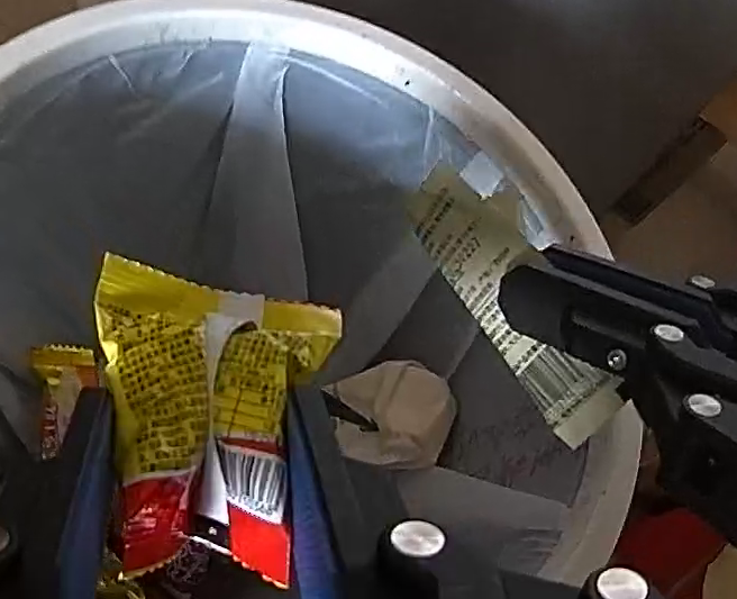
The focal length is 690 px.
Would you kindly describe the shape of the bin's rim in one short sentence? The rim is round.
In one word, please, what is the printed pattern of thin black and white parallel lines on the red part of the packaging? Barcode
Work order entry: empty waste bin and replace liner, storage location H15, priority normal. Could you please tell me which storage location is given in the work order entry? Location H15
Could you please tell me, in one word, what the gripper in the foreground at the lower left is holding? Wrapper
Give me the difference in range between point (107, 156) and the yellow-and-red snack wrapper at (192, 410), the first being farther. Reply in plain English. Depth-wise, point (107, 156) exceeds the yellow-and-red snack wrapper at (192, 410) by 0.129 meters.
